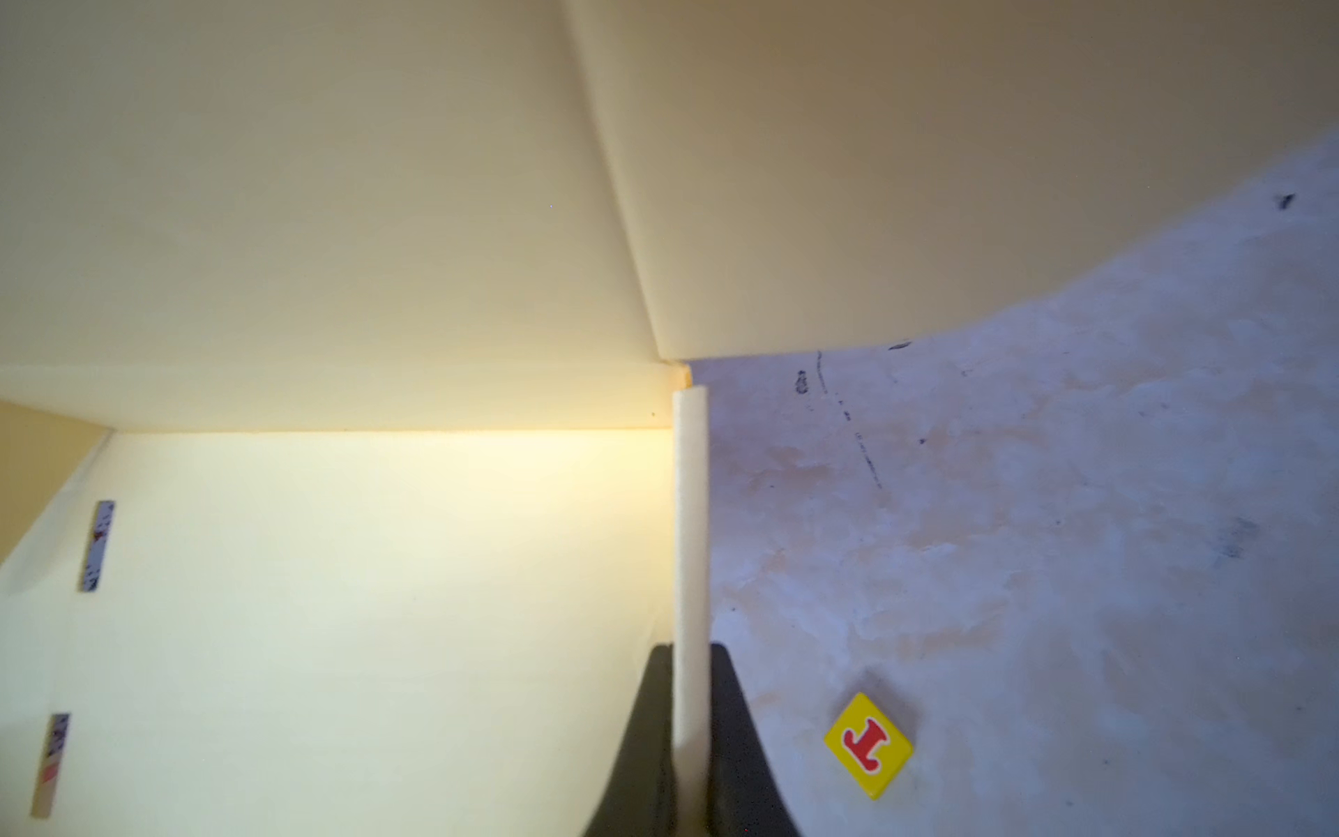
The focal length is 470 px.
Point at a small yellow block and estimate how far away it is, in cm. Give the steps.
Position in the image: (862, 739)
Edges: (844, 766), (891, 723)
Span in pixels = sqrt((891 - 844)^2 + (766 - 723)^2) = 64 px
Actual span: about 2.9 cm
Distance from the camera = focal length * actual span / span in pixels = 470 * 2.9 / 64 = 21.3 cm
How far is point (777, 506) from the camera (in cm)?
32.2
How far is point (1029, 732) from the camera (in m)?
0.213
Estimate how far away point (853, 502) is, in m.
0.302
